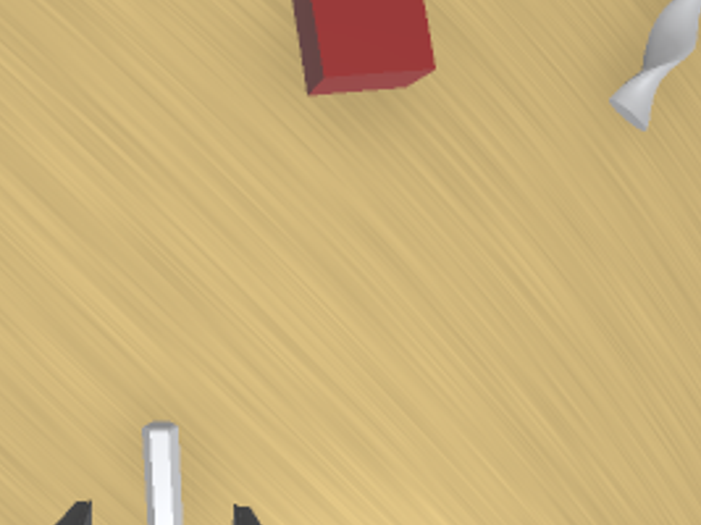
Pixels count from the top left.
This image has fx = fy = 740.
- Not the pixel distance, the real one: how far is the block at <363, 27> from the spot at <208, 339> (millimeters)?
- 75 millimeters.
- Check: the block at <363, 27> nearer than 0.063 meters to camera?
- No.
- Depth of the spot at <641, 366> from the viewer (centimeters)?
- 18.3 centimeters.
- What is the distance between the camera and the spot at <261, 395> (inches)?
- 6.4 inches.
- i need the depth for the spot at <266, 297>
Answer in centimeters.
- 16.2 centimeters.
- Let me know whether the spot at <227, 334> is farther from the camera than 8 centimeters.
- Yes.
